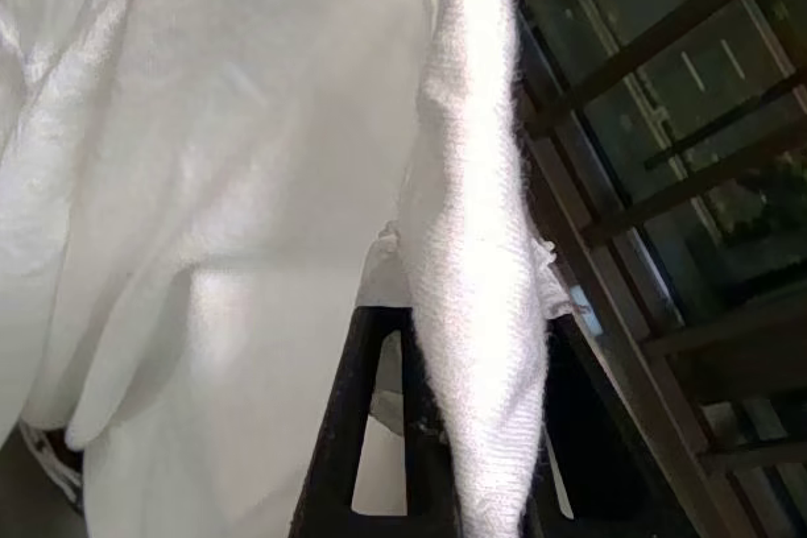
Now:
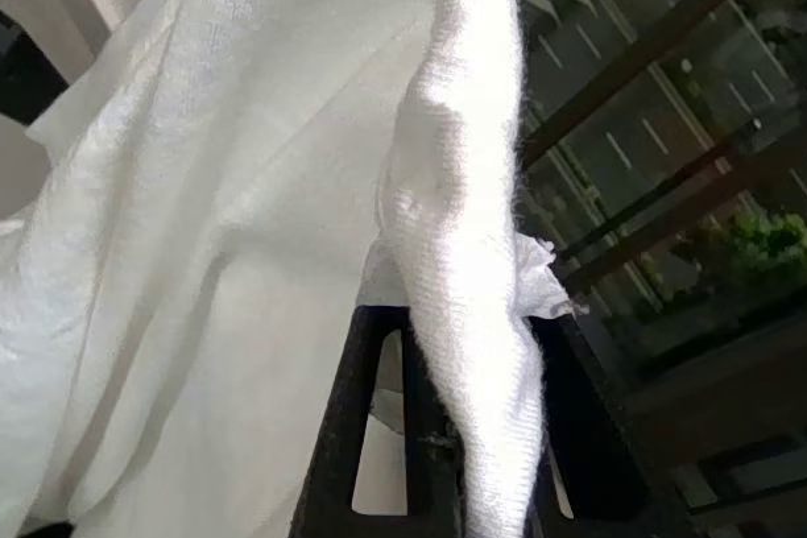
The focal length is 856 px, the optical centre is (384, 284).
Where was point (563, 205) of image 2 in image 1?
[630, 125]
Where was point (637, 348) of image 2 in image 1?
[694, 280]
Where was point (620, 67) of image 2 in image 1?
out of view
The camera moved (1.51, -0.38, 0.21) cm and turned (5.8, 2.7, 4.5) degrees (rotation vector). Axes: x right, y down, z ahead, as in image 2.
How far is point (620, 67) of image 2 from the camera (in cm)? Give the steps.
Match in image 1: out of view, so can't triangulate
Estimated depth ≈ 75.1 cm
